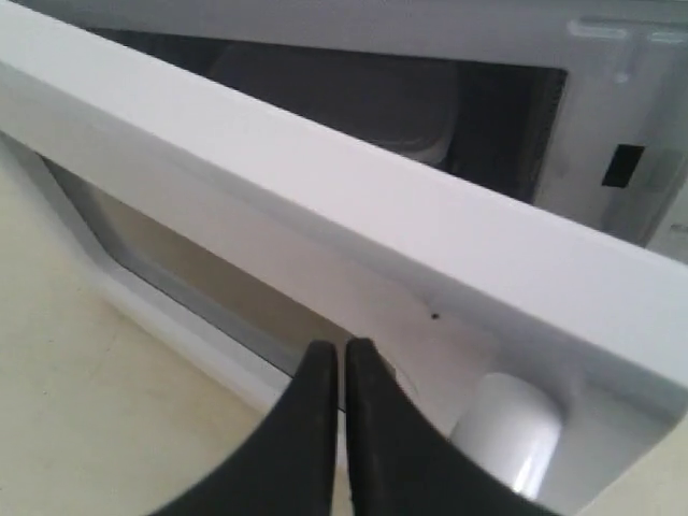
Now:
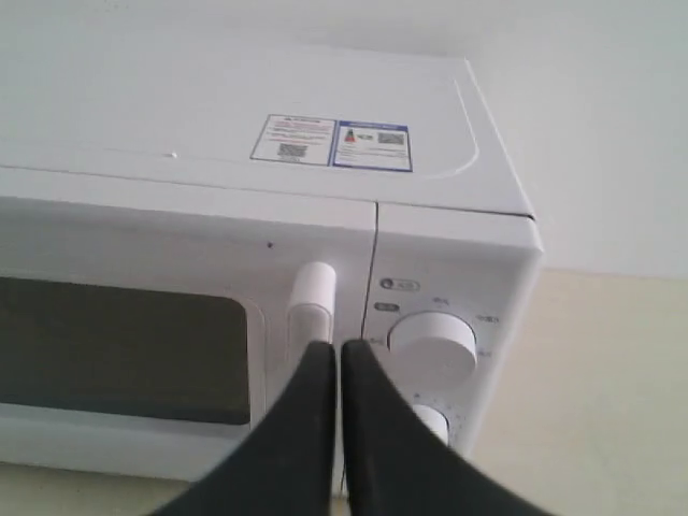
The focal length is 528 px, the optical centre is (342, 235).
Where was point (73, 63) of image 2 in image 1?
out of view
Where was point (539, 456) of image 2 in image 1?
out of view
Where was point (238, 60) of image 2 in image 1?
out of view
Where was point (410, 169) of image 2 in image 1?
out of view
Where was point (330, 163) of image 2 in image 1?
out of view
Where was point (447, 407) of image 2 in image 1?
out of view
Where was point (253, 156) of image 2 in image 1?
out of view
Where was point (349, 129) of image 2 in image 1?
out of view
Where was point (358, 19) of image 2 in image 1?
out of view
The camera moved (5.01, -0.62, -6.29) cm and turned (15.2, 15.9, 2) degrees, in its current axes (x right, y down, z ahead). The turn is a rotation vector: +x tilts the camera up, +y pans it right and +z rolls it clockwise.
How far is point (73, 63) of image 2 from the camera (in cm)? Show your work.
Match in image 1: out of view, so can't triangulate
Depth by eye ≈ 40.0 cm
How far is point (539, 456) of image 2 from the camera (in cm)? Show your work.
Match in image 1: out of view, so can't triangulate
Depth by eye ≈ 44.4 cm
